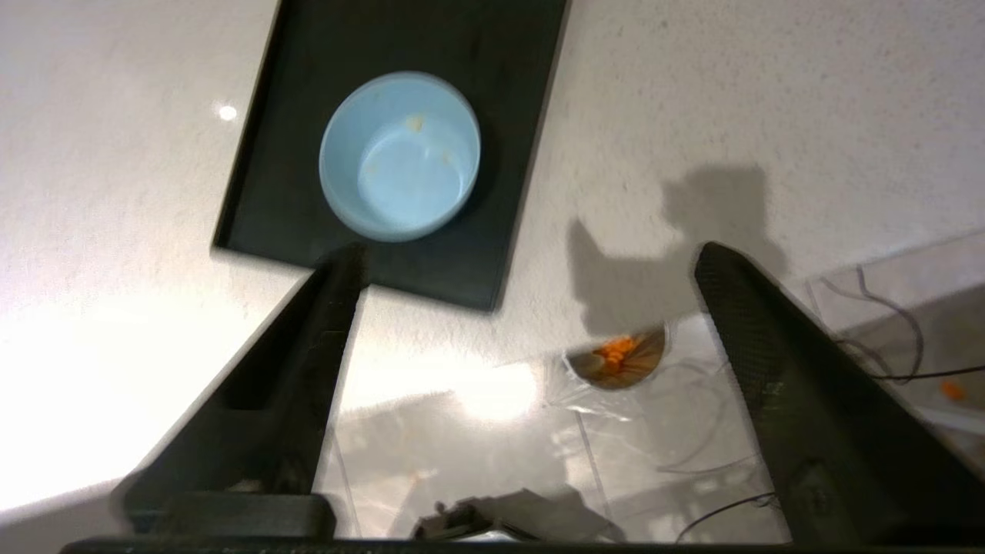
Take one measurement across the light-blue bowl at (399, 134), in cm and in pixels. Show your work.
Actual span ≈ 13.4 cm
Opposite edges: (399, 72), (399, 241)
Span in the image = 241 − 72 = 169 px
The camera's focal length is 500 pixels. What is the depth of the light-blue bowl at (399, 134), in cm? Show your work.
Depth = focal length × actual span / span in the image = 500 × 13.4 / 169 = 39.6 cm
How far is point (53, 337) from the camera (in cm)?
45.0
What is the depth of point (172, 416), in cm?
42.7
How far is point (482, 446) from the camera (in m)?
1.22
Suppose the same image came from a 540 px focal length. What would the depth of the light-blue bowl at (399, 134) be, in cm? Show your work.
Depth = focal length × actual span / span in the image = 540 × 13.4 / 169 = 42.8 cm
